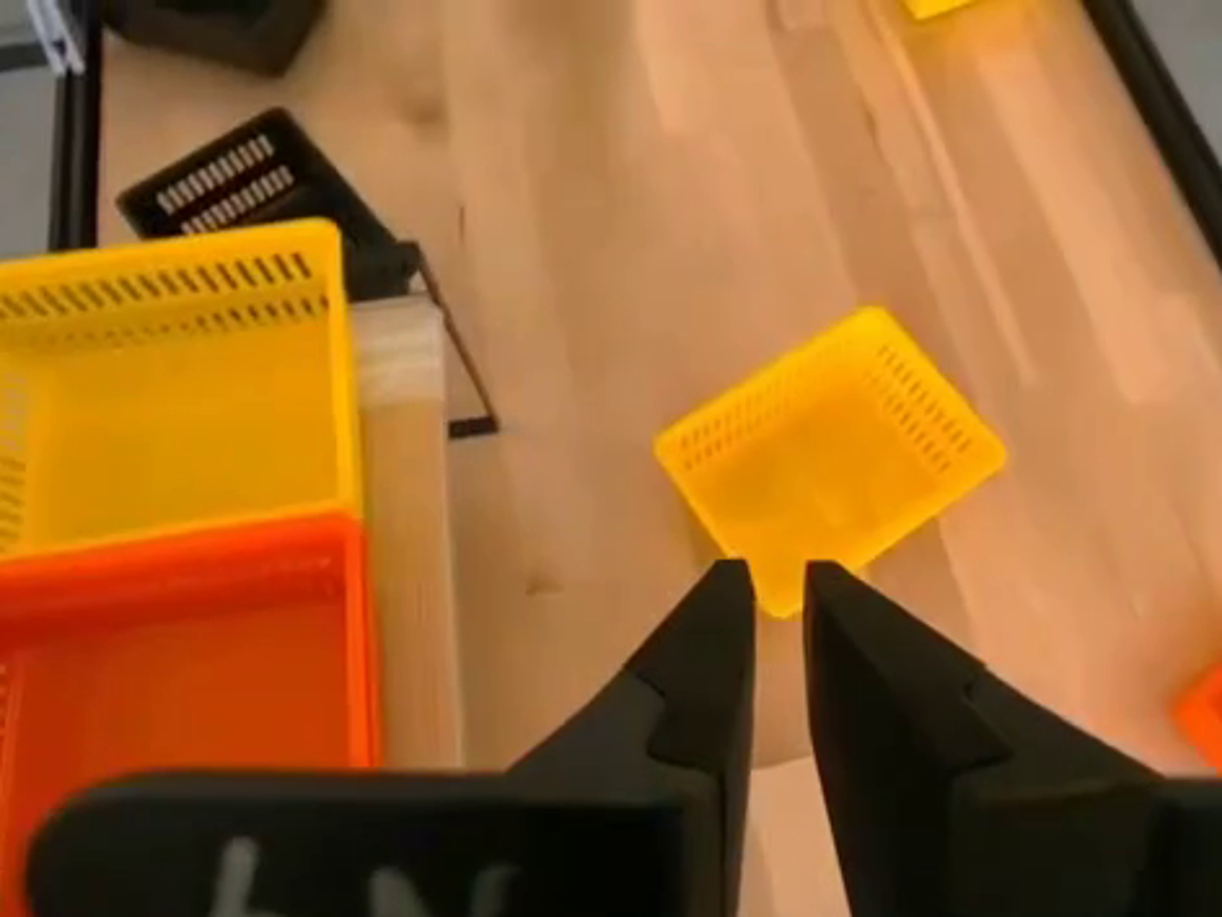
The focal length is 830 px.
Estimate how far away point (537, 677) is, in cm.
44.5
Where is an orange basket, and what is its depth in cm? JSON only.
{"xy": [174, 651], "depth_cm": 29.8}
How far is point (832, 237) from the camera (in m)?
0.553
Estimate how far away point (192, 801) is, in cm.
3.3
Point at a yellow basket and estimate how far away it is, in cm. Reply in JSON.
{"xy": [829, 454], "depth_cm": 49.4}
